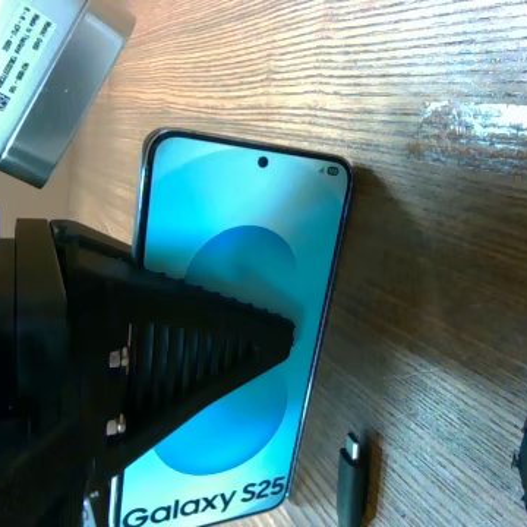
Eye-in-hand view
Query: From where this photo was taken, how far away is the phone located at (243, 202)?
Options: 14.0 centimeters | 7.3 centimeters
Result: 14.0 centimeters
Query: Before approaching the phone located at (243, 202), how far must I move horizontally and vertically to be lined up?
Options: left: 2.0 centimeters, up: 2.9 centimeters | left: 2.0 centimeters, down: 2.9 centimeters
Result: left: 2.0 centimeters, up: 2.9 centimeters
